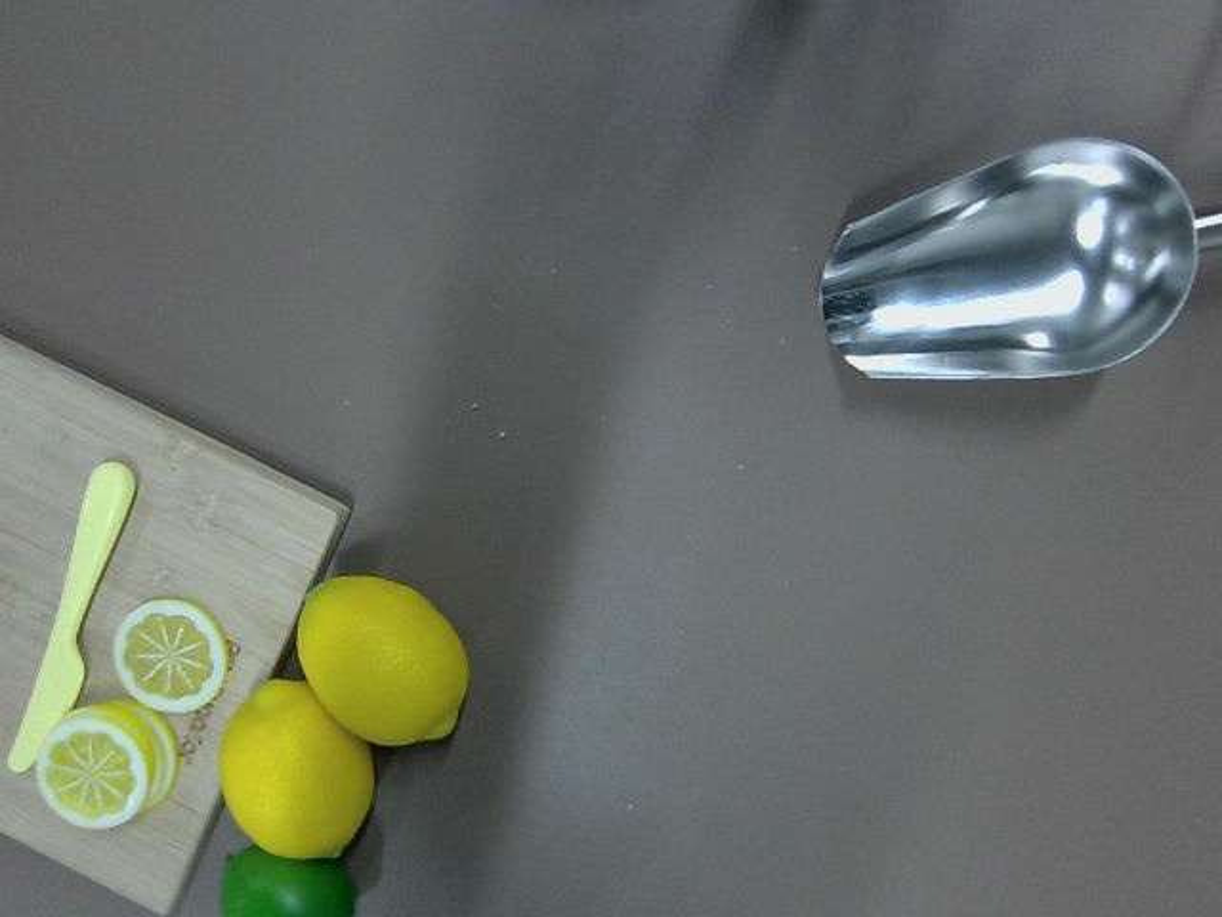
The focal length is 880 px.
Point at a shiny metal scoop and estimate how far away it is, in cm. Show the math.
Location: (1045, 262)
Opposite edges: (985, 167), (1061, 375)
Apparent span = √((1061 − 985)² + (375 − 167)²) = 221 px
Actual span ≈ 9.7 cm
Distance = focal length × actual span / apparent span = 880 × 9.7 / 221 = 38.6 cm
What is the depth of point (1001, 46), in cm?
40.3
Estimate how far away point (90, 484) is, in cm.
43.4
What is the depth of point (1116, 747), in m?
0.427
